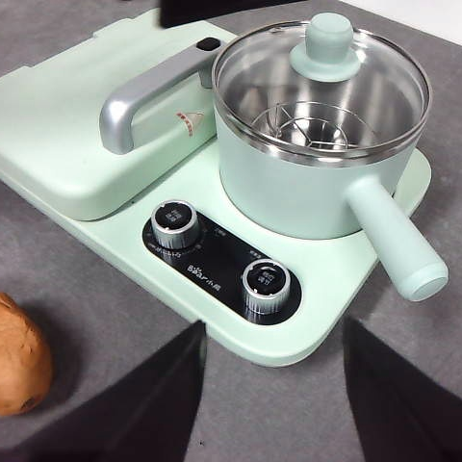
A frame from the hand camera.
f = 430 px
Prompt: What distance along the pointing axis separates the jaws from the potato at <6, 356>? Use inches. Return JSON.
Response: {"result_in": 5}

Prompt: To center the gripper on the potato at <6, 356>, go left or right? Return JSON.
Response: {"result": "left"}

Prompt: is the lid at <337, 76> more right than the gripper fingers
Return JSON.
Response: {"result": true}

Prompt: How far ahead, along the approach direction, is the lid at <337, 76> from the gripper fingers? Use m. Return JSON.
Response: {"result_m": 0.20}

